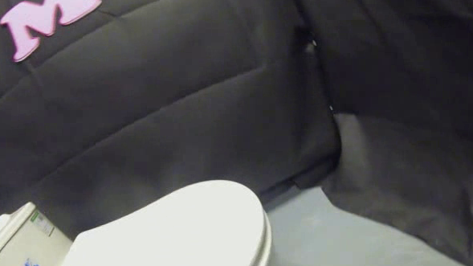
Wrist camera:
Find the distance between the surface at <375, 97> and the surface at <418, 258>.
A: 439.9 cm B: 217.3 cm C: 53.0 cm D: 107.4 cm
-> C
Tell me the distance between the camera and the surface at <375, 97>.
A: 69.7 cm B: 104.8 cm
-> A
How far from the camera would you say the surface at <233, 49> is?
A: 83.8 cm B: 42.5 cm
-> A
Check whether the distance from the camera to the surface at <216, 6> exceeds 50 cm.
A: Yes B: No
-> A
